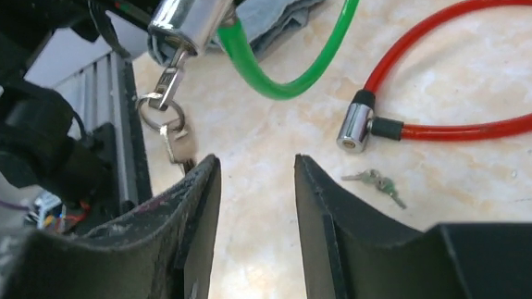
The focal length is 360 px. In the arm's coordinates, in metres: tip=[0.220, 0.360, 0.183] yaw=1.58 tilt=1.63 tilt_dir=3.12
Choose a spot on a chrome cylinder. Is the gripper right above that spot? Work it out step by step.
Chrome cylinder: at (190, 13)
Spot straight below the gripper: (354, 288)
Offset right in the picture ≈ 0.001 m
Offset up in the picture ≈ 0.019 m
Picture right, in the arm's axes = (cos(yaw), sin(yaw)) = (cos(1.58), sin(1.58)) = (-0.009, 1.000)
Picture up, in the arm's axes = (-sin(yaw), cos(yaw)) = (-1.000, -0.009)
Move = offset right · picture right + offset up · picture up = 0.001 · (-0.009, 1.000) + 0.019 · (-1.000, -0.009) = (-0.019, 0.001) m
New position = tip + move = (0.220, 0.360) + (-0.019, 0.001) = (0.201, 0.361) m
Length of the move = √((-0.019)² + 0.001²) = 0.019 m
Lined up (within 0.02 m)? 0.019 < 0.02, so yes
